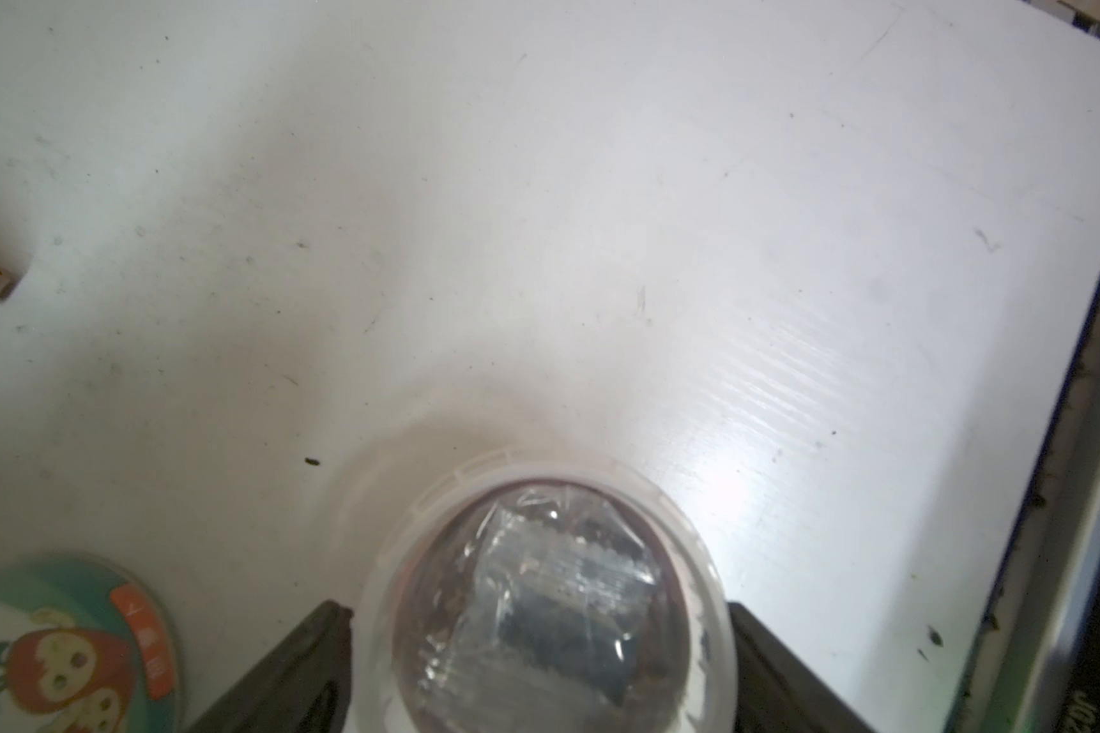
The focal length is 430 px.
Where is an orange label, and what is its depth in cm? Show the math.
Position in the image: (140, 615)
Edge pixels: (125, 584), (168, 693)
Apparent size = √((168 - 125)² + (693 - 584)²) = 117 px
Physical size ≈ 3.2 cm
Distance from the camera = focal length × physical size / apparent size = 430 × 3.2 / 117 = 11.8 cm
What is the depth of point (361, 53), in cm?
15.4
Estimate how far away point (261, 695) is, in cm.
6.7
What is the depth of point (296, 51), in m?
0.153
